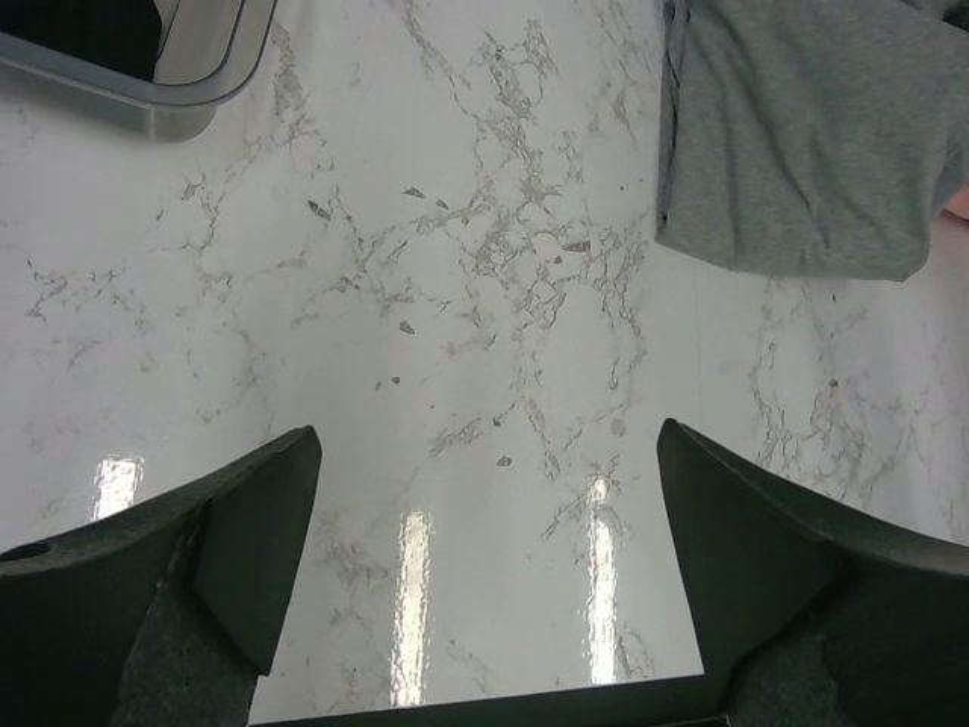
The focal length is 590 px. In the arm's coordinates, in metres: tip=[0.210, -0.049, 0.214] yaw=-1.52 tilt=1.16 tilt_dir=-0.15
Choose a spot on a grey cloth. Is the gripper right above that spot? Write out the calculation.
Grey cloth: pixel (815, 132)
Spot straight below the gripper: (338, 480)
Error right in the picture ≈ 0.328 m
Error up in the picture ≈ 0.264 m
Picture right, in the arm's axes = (cos(yaw), sin(yaw)) = (cos(-1.52), sin(-1.52)) = (0.051, -0.999)
Picture up, in the arm's axes = (-sin(yaw), cos(yaw)) = (0.999, 0.051)
Move = error right * picture right + error up * picture up = 0.328 * (0.051, -0.999) + 0.264 * (0.999, 0.051) = (0.280, -0.314) m
New position = tip + move = (0.210, -0.049) + (0.280, -0.314) = (0.490, -0.363) m
Length of the move = sqrt(0.280^2 + (-0.314)^2) = 0.421 m
Lined up (within 0.02 m)? 0.421 >= 0.02, so no
